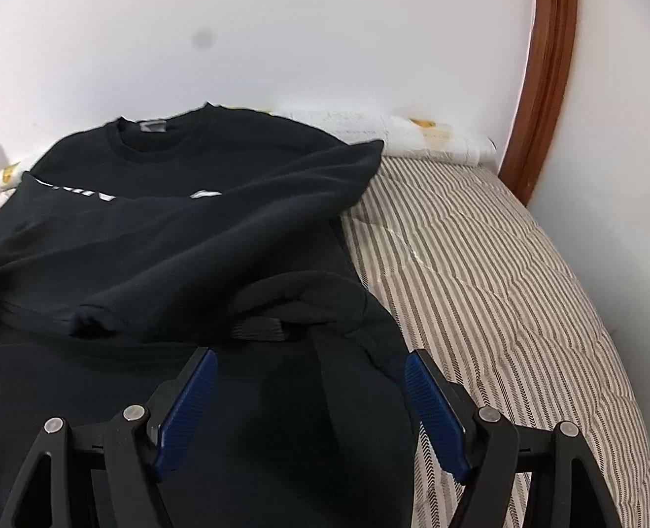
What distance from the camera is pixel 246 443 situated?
5.08 inches

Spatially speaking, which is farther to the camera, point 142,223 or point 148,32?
point 148,32

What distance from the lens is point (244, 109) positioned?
0.354 metres

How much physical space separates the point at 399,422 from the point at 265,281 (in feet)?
0.338

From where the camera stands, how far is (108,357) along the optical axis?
5.74 inches

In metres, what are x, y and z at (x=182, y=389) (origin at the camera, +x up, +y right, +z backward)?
(-0.038, -0.043, -0.080)

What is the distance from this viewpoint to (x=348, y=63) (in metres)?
0.360

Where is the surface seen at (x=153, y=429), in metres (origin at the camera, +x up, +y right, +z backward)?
(-0.043, -0.044, -0.062)

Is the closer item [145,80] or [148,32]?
[148,32]

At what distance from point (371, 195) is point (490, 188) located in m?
0.190

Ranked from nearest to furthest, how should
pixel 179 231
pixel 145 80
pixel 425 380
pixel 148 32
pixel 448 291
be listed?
pixel 425 380 < pixel 179 231 < pixel 448 291 < pixel 148 32 < pixel 145 80

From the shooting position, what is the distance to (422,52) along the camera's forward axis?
13.79 inches

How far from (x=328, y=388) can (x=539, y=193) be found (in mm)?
500

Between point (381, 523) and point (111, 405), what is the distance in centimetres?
15.3

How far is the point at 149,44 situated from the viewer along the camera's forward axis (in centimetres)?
29.6

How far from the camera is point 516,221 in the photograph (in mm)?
314

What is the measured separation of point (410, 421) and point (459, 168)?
1.226 ft

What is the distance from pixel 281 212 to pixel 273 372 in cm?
9.3

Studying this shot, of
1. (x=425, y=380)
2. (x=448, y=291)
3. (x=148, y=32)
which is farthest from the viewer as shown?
(x=148, y=32)

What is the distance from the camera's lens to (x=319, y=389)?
0.509ft

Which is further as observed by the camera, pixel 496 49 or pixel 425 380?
pixel 496 49

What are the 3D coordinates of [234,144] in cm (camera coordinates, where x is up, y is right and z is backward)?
(14.8, -11.0, -34.6)

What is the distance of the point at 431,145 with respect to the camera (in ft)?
1.270
